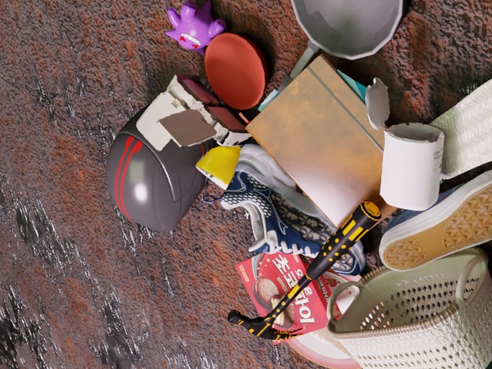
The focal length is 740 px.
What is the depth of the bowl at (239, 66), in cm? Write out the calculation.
Endpoints: (235, 33), (235, 109)
Real span: about 11.9 cm
Span in pixels = 109 - 33 = 76 px
Distance from the camera = focal length * real span / span in pixels = 740 * 11.9 / 76 = 115.9 cm
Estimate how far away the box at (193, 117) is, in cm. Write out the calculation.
Endpoints: (137, 121), (249, 121)
Real span: about 17.8 cm
Span in pixels = 249 - 137 = 112 px
Distance from the camera = focal length * real span / span in pixels = 740 * 17.8 / 112 = 117.6 cm
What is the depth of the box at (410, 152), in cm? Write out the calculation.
Endpoints: (381, 80), (401, 209)
Real span: about 17.1 cm
Span in pixels = sqrt((401 - 381)^2 + (209 - 80)^2) = 131 px
Distance from the camera = focal length * real span / span in pixels = 740 * 17.1 / 131 = 96.6 cm
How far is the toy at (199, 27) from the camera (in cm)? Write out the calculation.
Endpoints: (167, 31), (224, 31)
Real span: about 9.0 cm
Span in pixels = 224 - 167 = 57 px
Distance from the camera = focal length * real span / span in pixels = 740 * 9.0 / 57 = 116.8 cm
